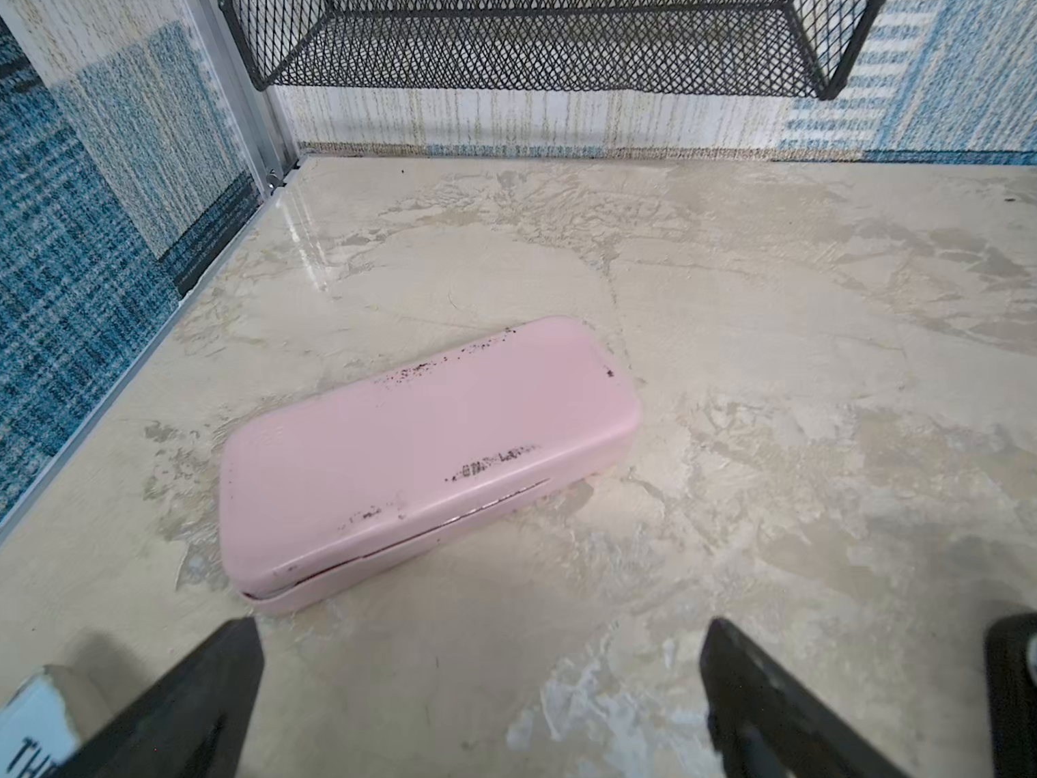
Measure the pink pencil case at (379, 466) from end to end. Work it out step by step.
True size ≈ 16.2 cm
Endpoints: (220, 540), (613, 359)
Size in the image = √((613 - 220)² + (540 - 359)²) = 433 px
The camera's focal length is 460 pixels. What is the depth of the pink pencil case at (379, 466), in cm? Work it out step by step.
Depth = focal length × true size / size in the image = 460 × 16.2 / 433 = 17.2 cm
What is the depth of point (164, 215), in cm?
34.8
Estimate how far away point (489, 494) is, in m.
0.167
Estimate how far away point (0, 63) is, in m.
0.241
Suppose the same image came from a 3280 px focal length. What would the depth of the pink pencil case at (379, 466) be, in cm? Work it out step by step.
Depth = focal length × true size / size in the image = 3280 × 16.2 / 433 = 122.7 cm
